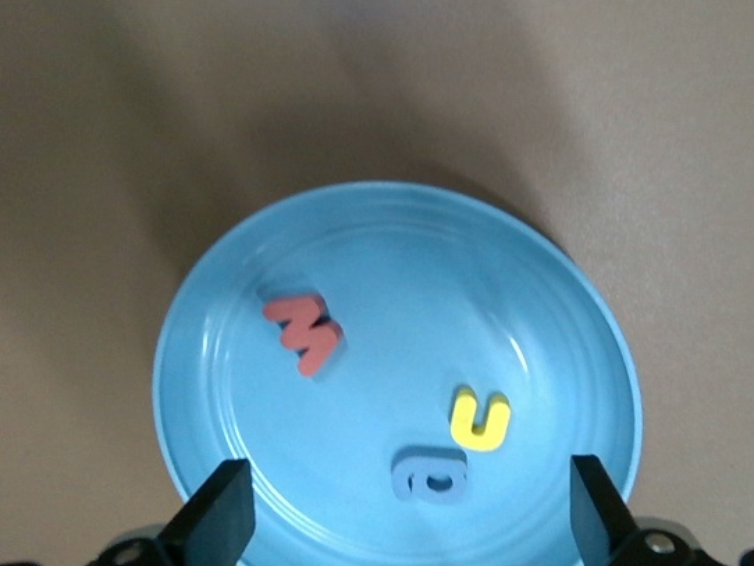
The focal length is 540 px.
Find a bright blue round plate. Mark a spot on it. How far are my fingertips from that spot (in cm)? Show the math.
Where the fingertips would meet: at (412, 463), depth ≈ 16.4 cm
Bright blue round plate: at (447, 294), depth ≈ 21.8 cm
Forward = object depth − fingertip depth = 21.8 − 16.4 = 5.4 cm
Right of the fingertips ≈ 1.0 cm
Down from the fingertips ≈ -4.9 cm
Straight-line distance = √(forward² + right² + down²) = √(5.4² + 1.0² + (-4.9)²) = 7.4 cm
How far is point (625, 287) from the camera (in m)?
0.217
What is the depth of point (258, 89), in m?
0.212
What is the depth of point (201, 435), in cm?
23.1
